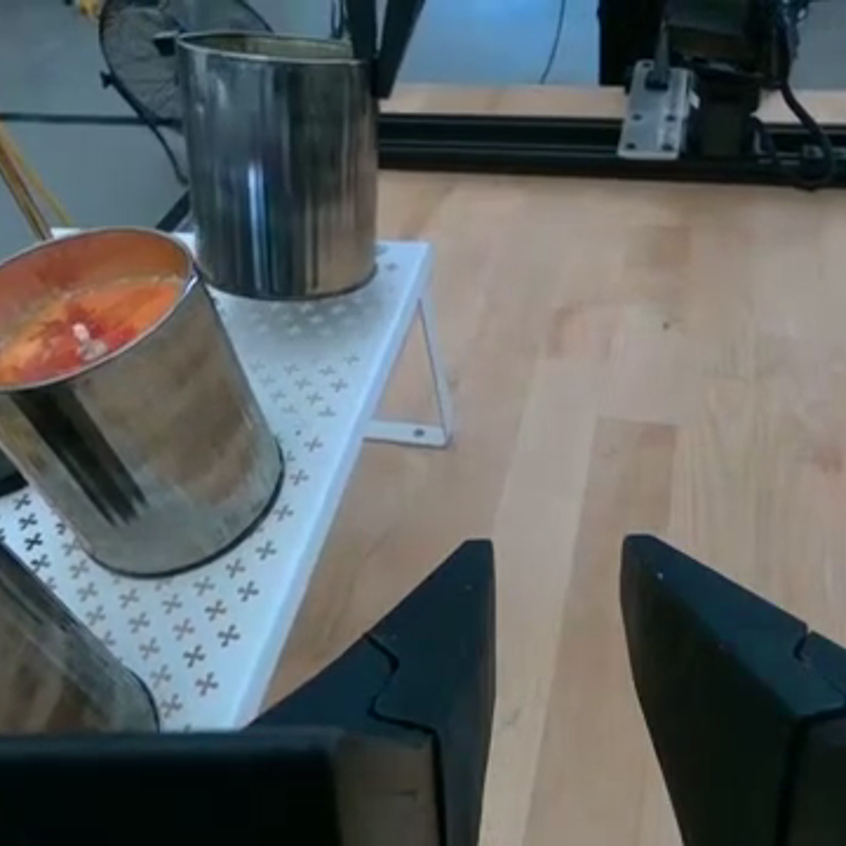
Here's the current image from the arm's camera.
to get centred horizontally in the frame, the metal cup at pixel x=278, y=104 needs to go right.
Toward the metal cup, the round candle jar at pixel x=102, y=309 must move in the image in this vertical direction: up.
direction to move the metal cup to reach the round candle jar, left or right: left
